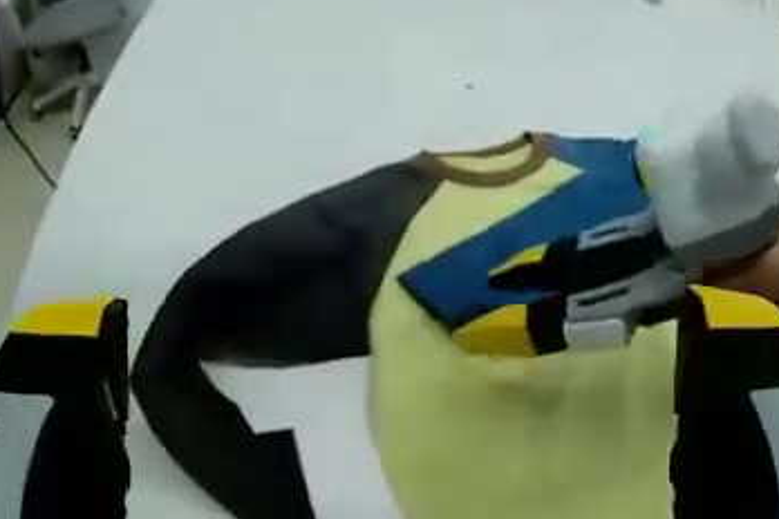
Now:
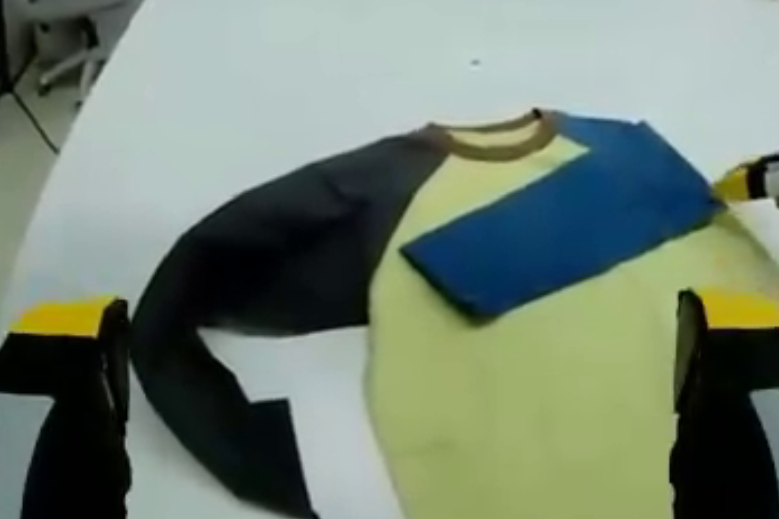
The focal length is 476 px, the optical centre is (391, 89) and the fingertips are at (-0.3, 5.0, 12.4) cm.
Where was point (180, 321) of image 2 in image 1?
[183, 355]
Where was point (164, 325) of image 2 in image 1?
[168, 360]
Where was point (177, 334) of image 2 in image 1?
[181, 368]
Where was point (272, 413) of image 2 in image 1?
[277, 443]
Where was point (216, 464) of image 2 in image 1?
[223, 494]
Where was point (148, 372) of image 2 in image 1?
[152, 405]
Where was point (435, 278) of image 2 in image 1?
[433, 306]
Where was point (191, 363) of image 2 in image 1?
[195, 396]
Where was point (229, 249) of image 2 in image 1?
[230, 285]
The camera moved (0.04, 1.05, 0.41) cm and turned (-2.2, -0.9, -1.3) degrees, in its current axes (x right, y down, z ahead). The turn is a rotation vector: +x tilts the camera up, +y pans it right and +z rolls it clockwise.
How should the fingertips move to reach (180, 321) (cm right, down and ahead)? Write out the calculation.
Match in image 1: (183, 355)
Lens distortion: too large to triangulate
Estimated depth: about 24.2 cm
Right of the camera: about -12.7 cm
Down from the camera: about 14.0 cm
Offset = (right, down, depth) - fingertips = (-12.7, 14.0, 24.2) - (-0.3, 5.0, 12.4) = (-12.4, 9.0, 11.8) cm
Would closing now pinch that exact spot? no
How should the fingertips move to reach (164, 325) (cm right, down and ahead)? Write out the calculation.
Match in image 1: (168, 360)
Lens distortion: too large to triangulate
Estimated depth: about 23.3 cm
Right of the camera: about -13.4 cm
Down from the camera: about 14.0 cm
Offset = (right, down, depth) - fingertips = (-13.4, 14.0, 23.3) - (-0.3, 5.0, 12.4) = (-13.1, 9.0, 10.9) cm
Would closing now pinch that exact spot? no
